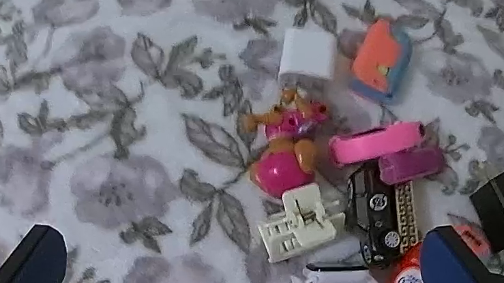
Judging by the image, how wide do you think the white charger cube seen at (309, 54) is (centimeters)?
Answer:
Best guess: 4.2 cm.
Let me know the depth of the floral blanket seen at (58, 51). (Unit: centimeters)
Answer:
The depth is 34.8 cm.
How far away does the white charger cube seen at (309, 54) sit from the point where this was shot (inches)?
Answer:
Approximately 12.5 in.
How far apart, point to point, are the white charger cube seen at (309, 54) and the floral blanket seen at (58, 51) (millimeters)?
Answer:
Roughly 217 mm.
